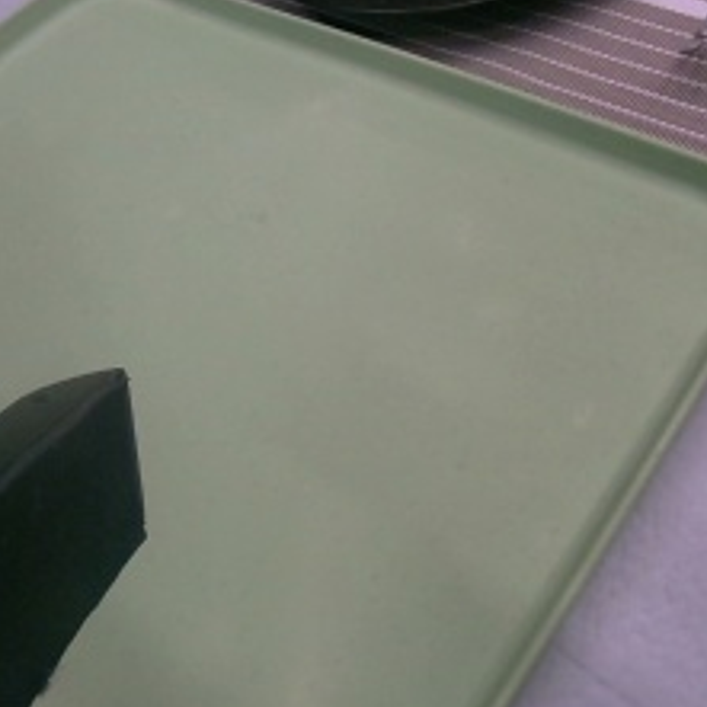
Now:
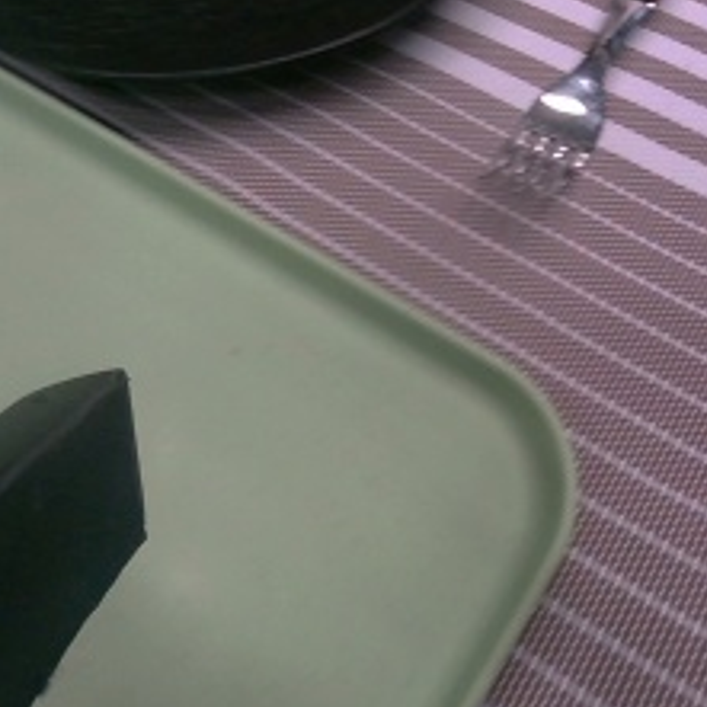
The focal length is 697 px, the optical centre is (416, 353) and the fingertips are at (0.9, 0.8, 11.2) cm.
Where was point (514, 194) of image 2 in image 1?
[702, 73]
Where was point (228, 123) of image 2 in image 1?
[472, 48]
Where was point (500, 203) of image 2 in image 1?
[692, 79]
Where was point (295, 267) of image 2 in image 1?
[543, 123]
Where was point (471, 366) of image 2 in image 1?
[689, 168]
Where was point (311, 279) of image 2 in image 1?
[556, 130]
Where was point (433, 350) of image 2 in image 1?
[656, 165]
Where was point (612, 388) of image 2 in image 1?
out of view
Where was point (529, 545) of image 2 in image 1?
out of view
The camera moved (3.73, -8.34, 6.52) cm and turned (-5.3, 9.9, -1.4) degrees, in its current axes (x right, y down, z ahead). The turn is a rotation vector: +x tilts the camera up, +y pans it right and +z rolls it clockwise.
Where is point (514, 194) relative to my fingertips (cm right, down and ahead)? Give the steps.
In image 1: (702, 73)
Lens distortion: small
With the camera's turn undone = (702, 73) rotated by (5.3, -9.9, 1.4) degrees = (585, 19)
Parallax in y = 19 - 194 = -175 px
Pixels from centre = 19 - 353 = -334 px
Depth = (focal length * move down - pixels from centre * move ahead) / parallax = (697 * (-8.34) - (-334) * 6.52) / (-175) = (-5812.98 - (-2177.68)) / (-175) = -3635.3 / (-175) = 20.8 cm
Right of the camera = (x - centre x) * depth / focal length = (514 - 416) * 20.8 / 697 = 2.9 cm
Down from the camera = (y - centre y) * depth / focal length = (194 - 353) * 20.8 / 697 = -4.7 cm
Offset = (right, down, depth) - fingertips = (2.9, -4.7, 20.8) - (0.9, 0.8, 11.2) = (2.0, -5.5, 9.6) cm
Between the fingers? no
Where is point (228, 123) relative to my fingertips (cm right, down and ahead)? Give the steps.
In image 1: (472, 48)
Lens distortion: small
With the camera's turn undone = (472, 48) rotated by (5.3, -9.9, 1.4) degrees = (360, -32)
Parallax in y = -32 - 123 = -155 px
Pixels from centre = -32 - 353 = -385 px
Depth = (focal length * move down - pixels from centre * move ahead) / parallax = (697 * (-8.34) - (-385) * 6.52) / (-155) = (-5812.98 - (-2510.2)) / (-155) = -3302.78 / (-155) = 21.3 cm
Right of the camera = (x - centre x) * depth / focal length = (228 - 416) * 21.3 / 697 = -5.7 cm
Down from the camera = (y - centre y) * depth / focal length = (123 - 353) * 21.3 / 697 = -7.0 cm
Offset = (right, down, depth) - fingertips = (-5.7, -7.0, 21.3) - (0.9, 0.8, 11.2) = (-6.6, -7.8, 10.1) cm
Between the fingers? no
